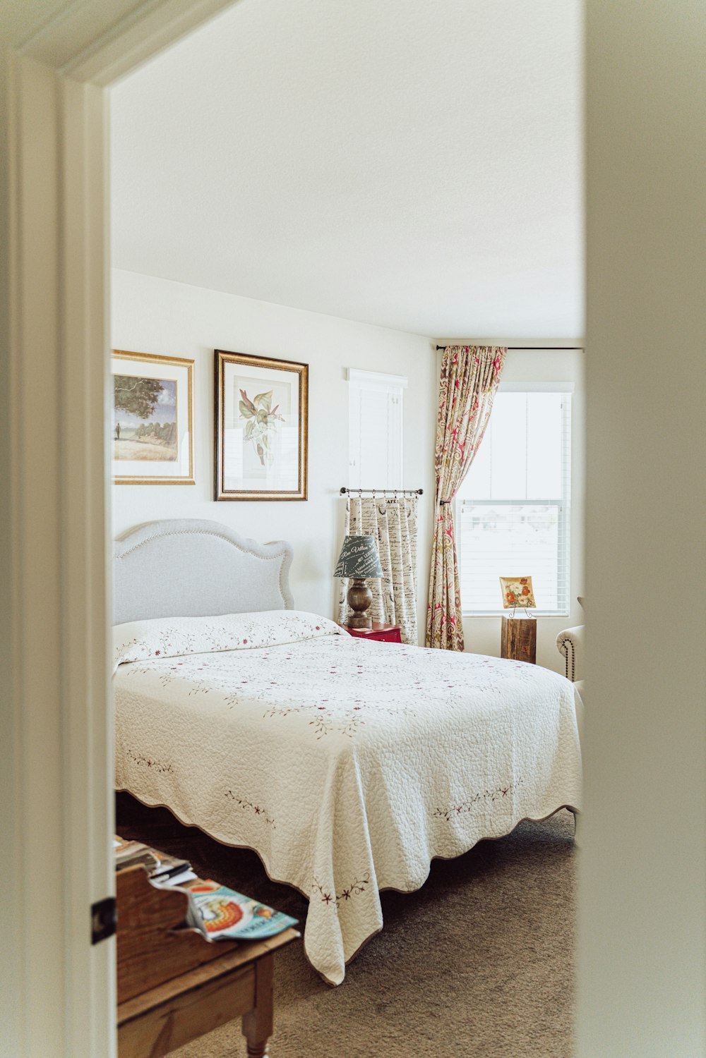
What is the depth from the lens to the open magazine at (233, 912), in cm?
159.6
